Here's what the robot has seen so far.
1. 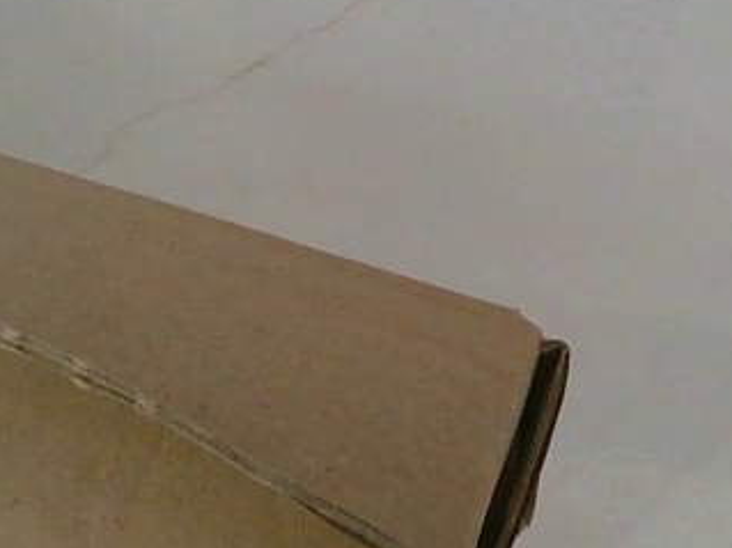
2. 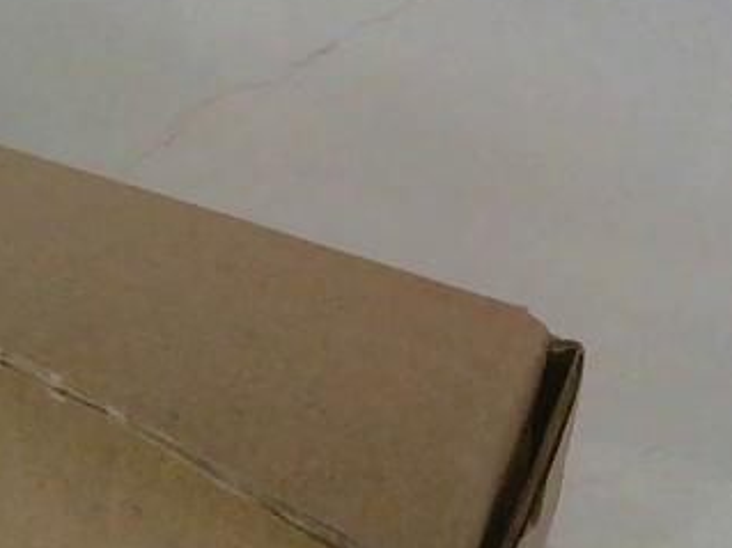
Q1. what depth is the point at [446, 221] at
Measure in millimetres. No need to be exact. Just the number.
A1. 293

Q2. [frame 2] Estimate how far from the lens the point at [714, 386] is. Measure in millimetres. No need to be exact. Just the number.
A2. 257

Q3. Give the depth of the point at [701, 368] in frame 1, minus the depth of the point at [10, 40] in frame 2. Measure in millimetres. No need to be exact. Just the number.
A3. -89

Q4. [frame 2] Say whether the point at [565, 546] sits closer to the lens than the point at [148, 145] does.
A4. yep

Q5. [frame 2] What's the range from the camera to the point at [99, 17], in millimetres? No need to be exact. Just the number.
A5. 350

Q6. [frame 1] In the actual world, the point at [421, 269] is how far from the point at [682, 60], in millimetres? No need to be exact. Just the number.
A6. 120

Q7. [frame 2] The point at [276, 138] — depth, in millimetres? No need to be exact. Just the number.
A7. 316

